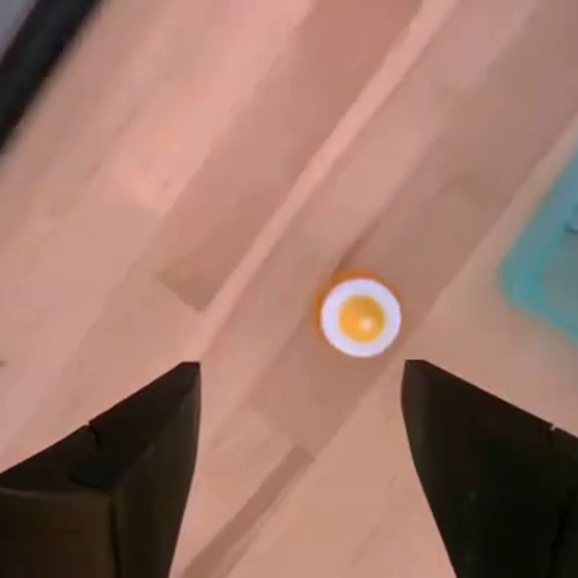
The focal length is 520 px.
The side of the gripper that the orange-capped bottle at (360,315) is on is the right.
The estimated depth of the orange-capped bottle at (360,315) from the camera is 25 cm.
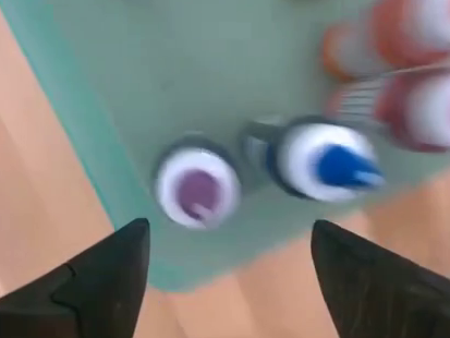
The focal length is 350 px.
The side of the gripper that the purple-capped bottle at (196,191) is on is the left.
The estimated depth of the purple-capped bottle at (196,191) from the camera is 14 cm.
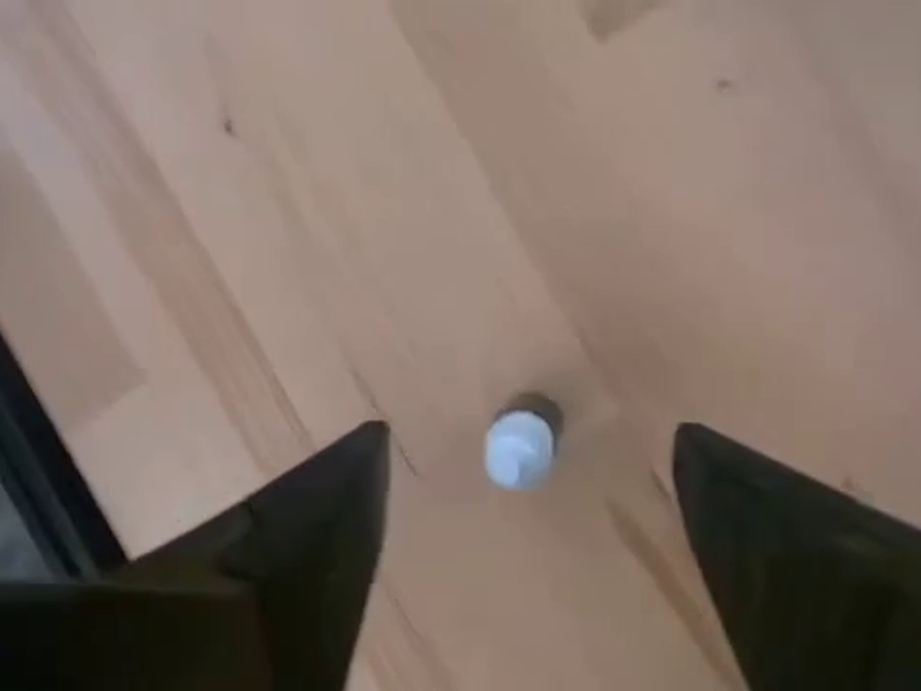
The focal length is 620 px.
The estimated depth of the white cap at (519,448) from the camera is 16 cm.
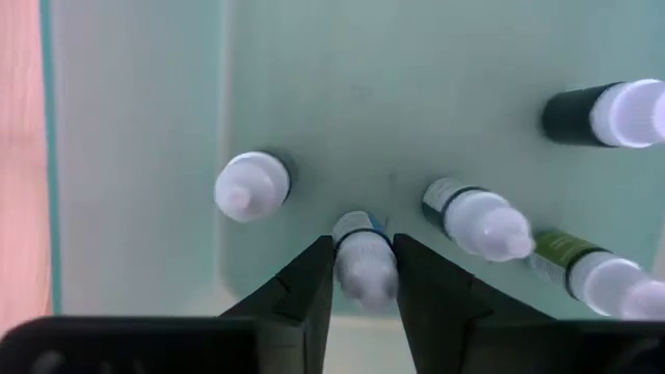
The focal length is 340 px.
The estimated depth of the small white-capped food coloring bottle at (363,264) from the camera is 8 cm.
